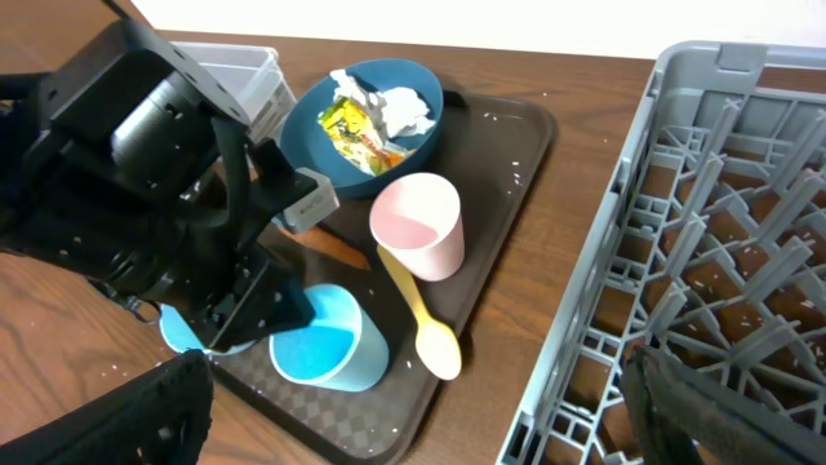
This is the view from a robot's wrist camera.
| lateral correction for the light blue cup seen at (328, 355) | Left |
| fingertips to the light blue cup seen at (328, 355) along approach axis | 19.4 centimeters |
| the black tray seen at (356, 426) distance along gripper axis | 18.1 centimeters |
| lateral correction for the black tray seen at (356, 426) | Left |
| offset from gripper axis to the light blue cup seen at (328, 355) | Left 6.6 centimeters, then down 16.1 centimeters |
